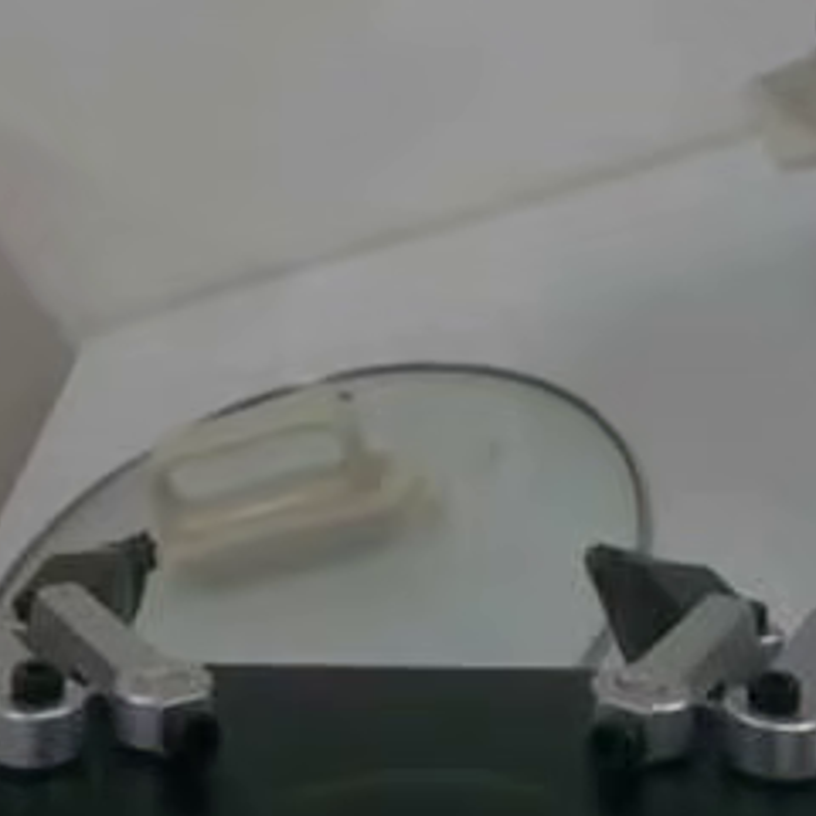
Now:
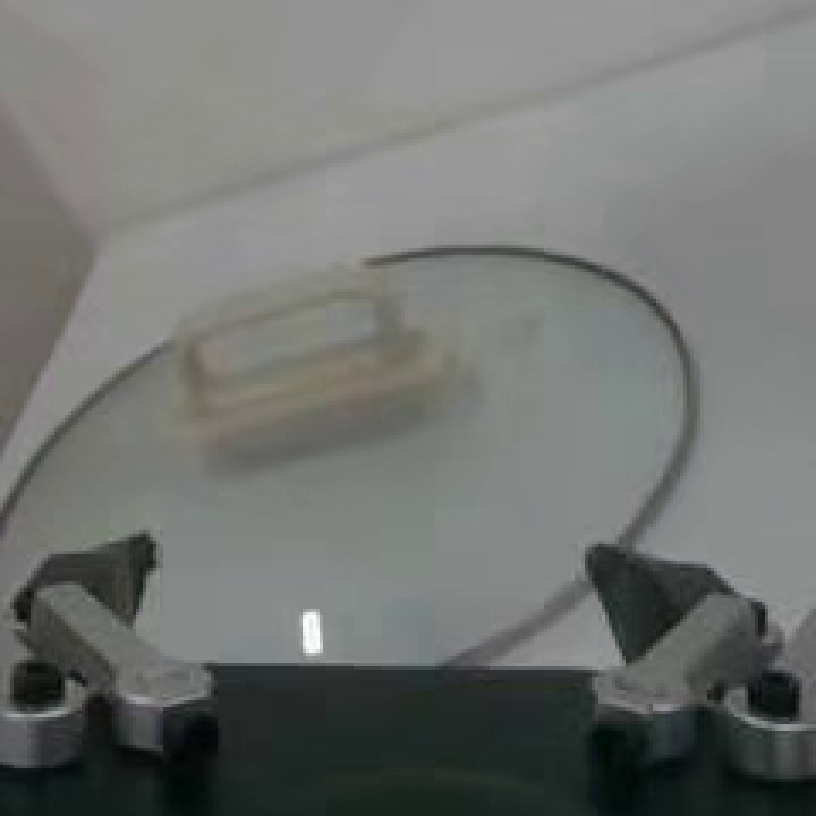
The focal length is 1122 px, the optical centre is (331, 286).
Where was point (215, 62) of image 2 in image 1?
[192, 171]
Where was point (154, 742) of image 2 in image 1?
on the gripper
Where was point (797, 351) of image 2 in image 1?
[746, 482]
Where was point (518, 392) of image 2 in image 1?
[480, 517]
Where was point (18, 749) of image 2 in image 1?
on the gripper
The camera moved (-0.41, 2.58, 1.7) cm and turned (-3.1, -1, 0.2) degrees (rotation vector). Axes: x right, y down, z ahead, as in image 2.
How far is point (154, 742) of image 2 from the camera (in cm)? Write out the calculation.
Same point in image 1: it moves with the camera, so can't triangulate
Estimated depth ≈ 14.6 cm
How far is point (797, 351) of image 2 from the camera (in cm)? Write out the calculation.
Same point in image 1: (746, 482)
Lens distortion: small
Without the rotation = (746, 482) rotated by (3.1, 1, -0.2) degrees = (766, 420)
Disparity in y = 420 − 351 = 69 px
Pixels from centre = 420 − 286 = 134 px
Depth = (focal length × move down − pixels from centre × move ahead) ÷ disparity = (1122 × 2.58 − 134 × 1.7) ÷ 69 = (2894.76 − 227.8) ÷ 69 = 2666.96 ÷ 69 = 38.7 cm
